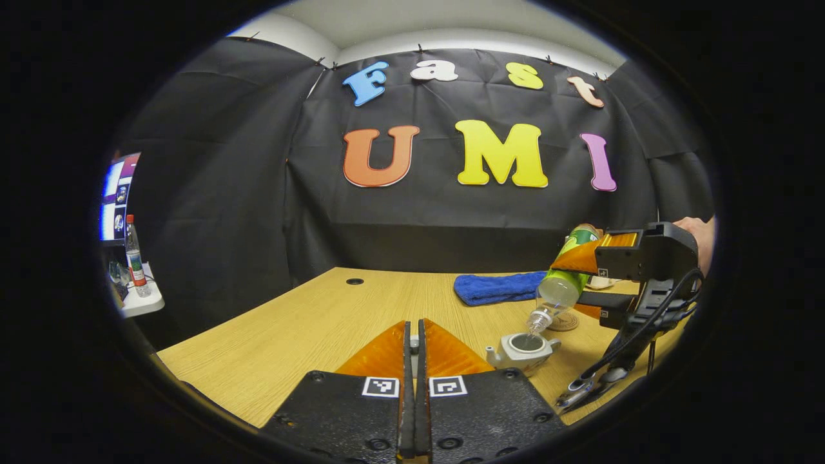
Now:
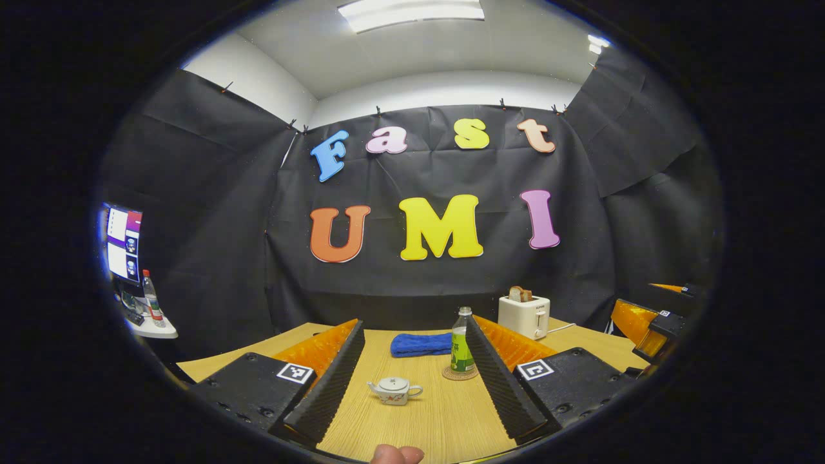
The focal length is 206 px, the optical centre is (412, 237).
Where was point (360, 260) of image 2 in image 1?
[407, 183]
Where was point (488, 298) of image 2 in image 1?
[551, 237]
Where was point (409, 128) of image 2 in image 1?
[457, 63]
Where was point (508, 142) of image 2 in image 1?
[560, 89]
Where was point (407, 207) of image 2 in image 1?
[464, 128]
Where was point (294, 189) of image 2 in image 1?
[324, 116]
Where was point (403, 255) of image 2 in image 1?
[461, 178]
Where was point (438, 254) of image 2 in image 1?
[501, 180]
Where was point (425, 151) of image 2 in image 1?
[478, 82]
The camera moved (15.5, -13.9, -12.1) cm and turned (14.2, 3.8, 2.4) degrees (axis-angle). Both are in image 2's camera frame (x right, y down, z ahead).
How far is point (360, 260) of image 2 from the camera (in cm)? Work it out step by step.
Match in image 1: (407, 183)
Lens distortion: too large to triangulate
Depth ≈ 84.2 cm
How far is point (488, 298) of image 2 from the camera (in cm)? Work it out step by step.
Match in image 1: (551, 237)
Lens distortion: too large to triangulate
Depth ≈ 74.5 cm
